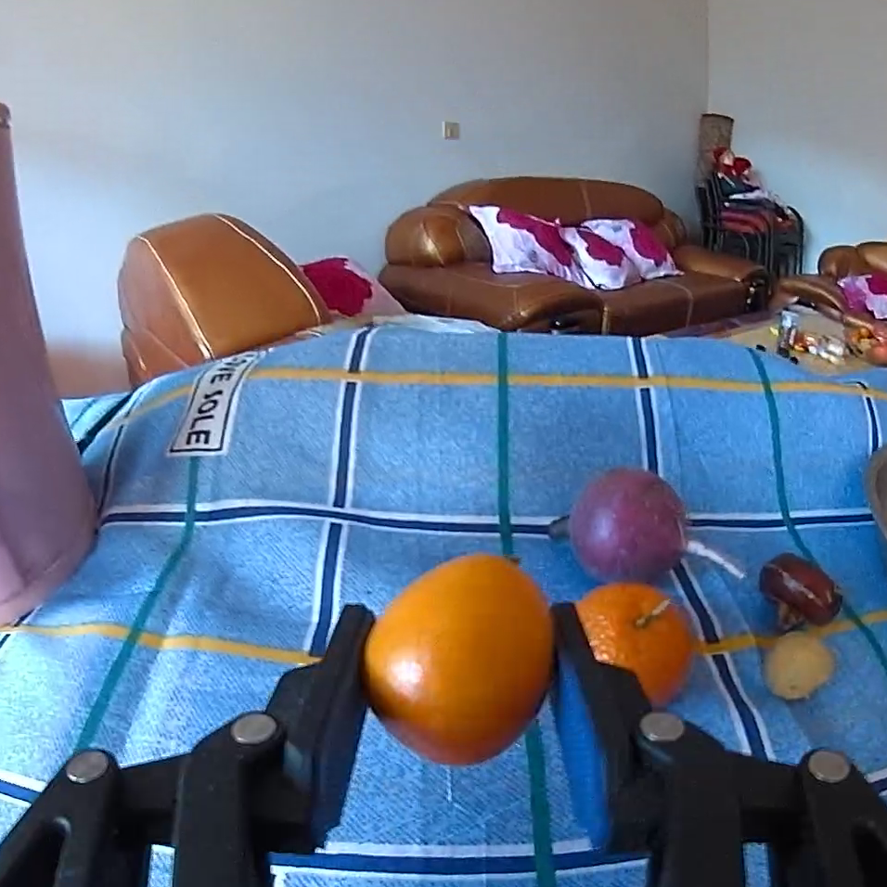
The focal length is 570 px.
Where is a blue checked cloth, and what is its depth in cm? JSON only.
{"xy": [381, 472], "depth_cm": 27.7}
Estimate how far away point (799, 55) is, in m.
2.730
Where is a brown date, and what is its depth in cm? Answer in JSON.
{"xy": [799, 584], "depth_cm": 19.5}
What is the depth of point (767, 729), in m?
0.165
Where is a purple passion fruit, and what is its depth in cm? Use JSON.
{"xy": [623, 523], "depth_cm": 21.2}
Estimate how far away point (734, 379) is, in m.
0.296
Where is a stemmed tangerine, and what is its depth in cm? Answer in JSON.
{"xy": [636, 636], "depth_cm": 16.9}
